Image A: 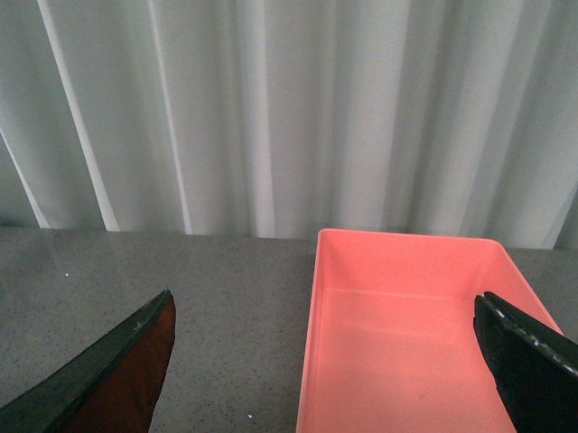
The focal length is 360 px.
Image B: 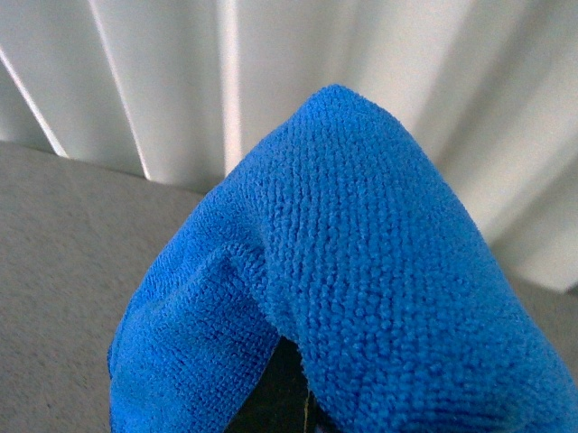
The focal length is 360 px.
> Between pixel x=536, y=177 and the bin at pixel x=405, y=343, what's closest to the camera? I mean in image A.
bin at pixel x=405, y=343
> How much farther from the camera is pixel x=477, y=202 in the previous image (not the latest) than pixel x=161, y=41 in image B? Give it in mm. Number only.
220
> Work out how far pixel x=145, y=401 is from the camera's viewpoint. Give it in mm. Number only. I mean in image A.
82
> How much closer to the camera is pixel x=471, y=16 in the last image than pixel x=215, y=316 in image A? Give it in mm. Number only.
196
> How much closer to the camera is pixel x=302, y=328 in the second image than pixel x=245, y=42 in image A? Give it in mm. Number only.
478
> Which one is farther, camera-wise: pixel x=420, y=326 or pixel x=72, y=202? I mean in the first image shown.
pixel x=72, y=202
